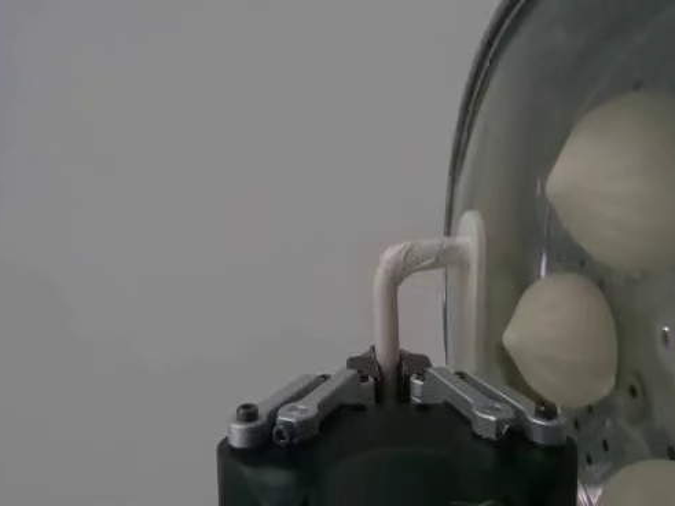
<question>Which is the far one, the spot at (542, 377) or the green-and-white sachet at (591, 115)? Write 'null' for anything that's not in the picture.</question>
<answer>null</answer>
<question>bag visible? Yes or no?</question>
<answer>no</answer>
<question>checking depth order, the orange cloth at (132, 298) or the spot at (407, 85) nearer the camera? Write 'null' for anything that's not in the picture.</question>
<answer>null</answer>
